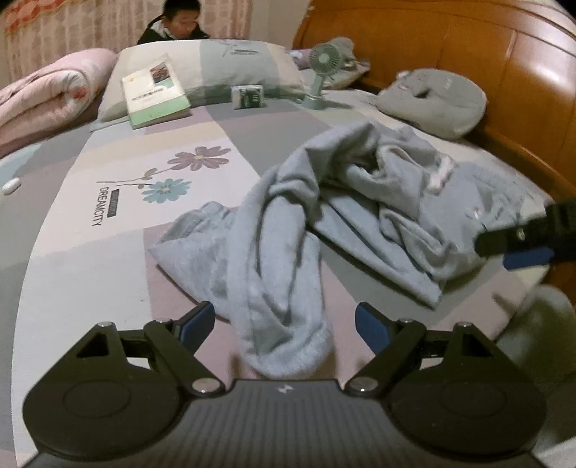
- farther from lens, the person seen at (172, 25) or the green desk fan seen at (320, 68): The person.
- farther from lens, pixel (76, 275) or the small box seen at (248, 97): The small box seen at (248, 97).
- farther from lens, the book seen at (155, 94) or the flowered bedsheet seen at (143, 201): The book.
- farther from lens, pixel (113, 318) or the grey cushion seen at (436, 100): The grey cushion seen at (436, 100).
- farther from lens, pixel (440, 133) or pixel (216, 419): Pixel (440, 133).
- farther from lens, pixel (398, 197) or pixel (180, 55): Pixel (180, 55).
